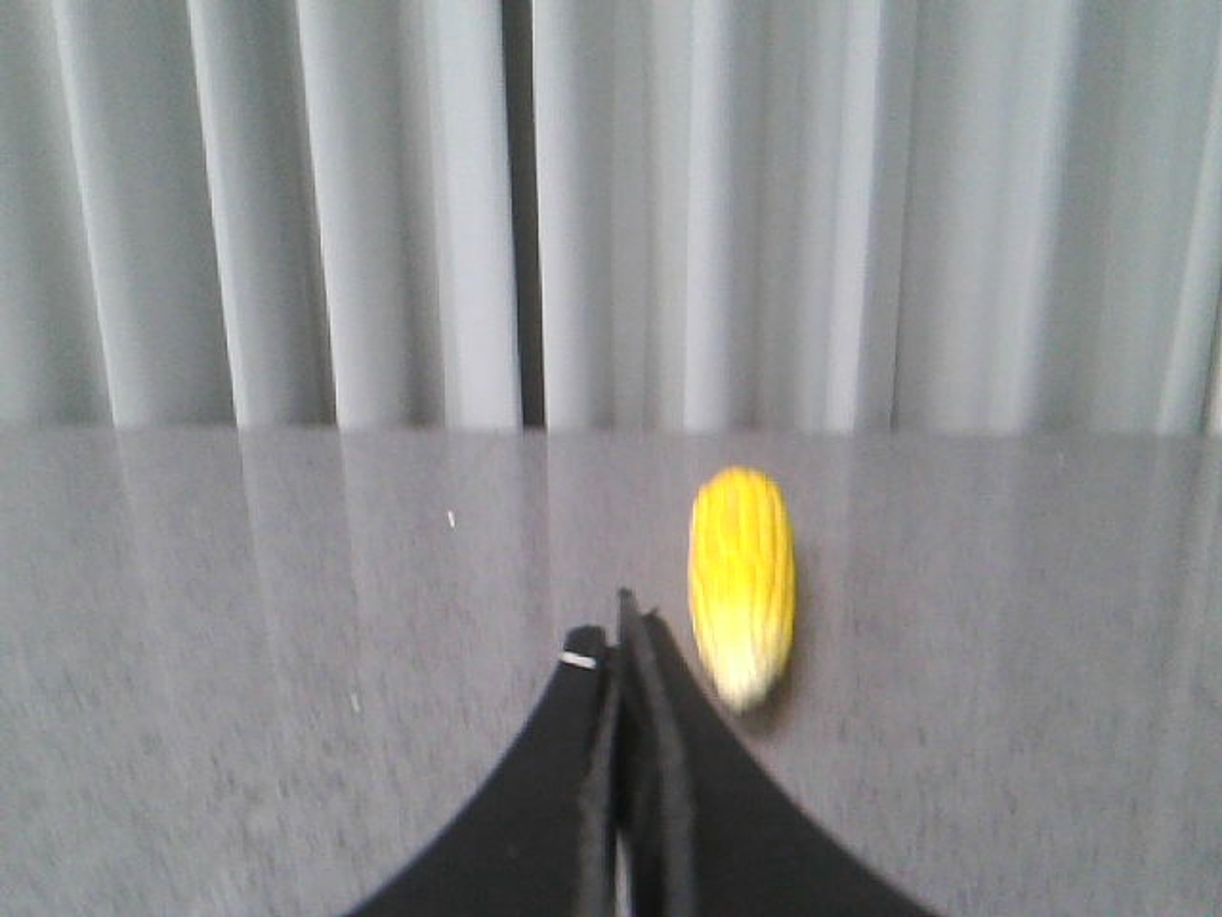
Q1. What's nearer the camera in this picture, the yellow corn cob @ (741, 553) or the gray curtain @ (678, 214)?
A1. The yellow corn cob.

